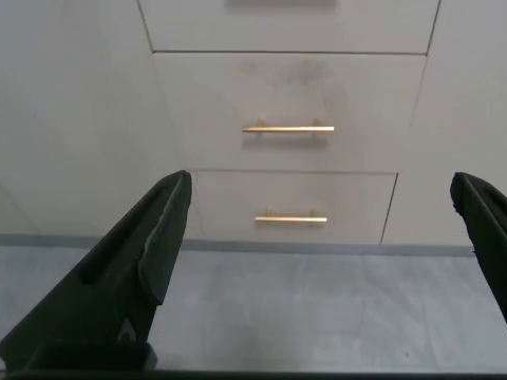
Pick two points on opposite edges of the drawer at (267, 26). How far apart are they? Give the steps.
Physical size ≈ 38.0 cm
Opposite edges: (147, 26), (432, 26)
Size in the image = 432 - 147 = 285 px
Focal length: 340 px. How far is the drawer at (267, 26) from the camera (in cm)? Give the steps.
Depth = focal length · physical size / size in the image = 340 · 38.0 / 285 = 45.3 cm
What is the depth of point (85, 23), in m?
0.46
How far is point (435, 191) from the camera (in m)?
0.65
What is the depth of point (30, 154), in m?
0.62
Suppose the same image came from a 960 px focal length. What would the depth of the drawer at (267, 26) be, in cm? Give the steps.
Depth = focal length · physical size / size in the image = 960 · 38.0 / 285 = 128.0 cm
